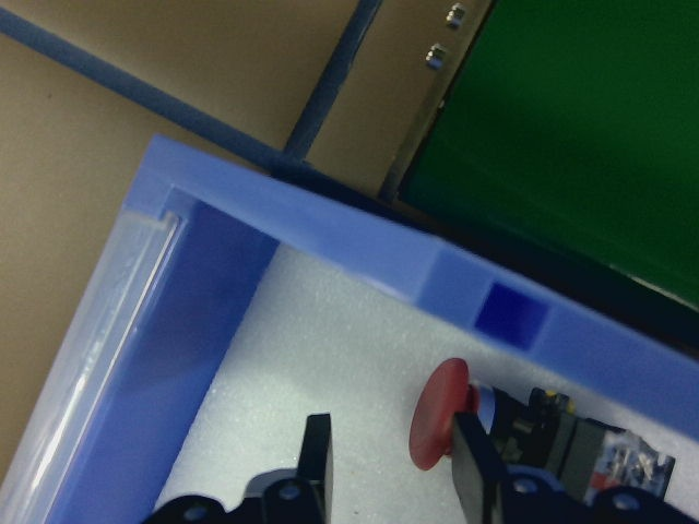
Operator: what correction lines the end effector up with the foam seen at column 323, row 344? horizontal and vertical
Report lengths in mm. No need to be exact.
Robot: 24 millimeters to the left / 23 millimeters up.
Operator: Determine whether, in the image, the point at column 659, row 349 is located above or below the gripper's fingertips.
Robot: Above.
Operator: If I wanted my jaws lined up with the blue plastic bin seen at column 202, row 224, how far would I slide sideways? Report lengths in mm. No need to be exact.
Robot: 60 millimeters to the left.
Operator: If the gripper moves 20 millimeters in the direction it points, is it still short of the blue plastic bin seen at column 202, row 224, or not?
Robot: No.
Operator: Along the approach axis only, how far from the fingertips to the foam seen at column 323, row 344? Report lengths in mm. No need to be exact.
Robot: Approximately 37 millimeters.
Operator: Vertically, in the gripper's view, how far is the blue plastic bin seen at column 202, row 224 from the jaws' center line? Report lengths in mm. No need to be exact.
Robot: 70 millimeters up.
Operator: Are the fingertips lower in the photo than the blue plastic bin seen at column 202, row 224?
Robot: Yes.
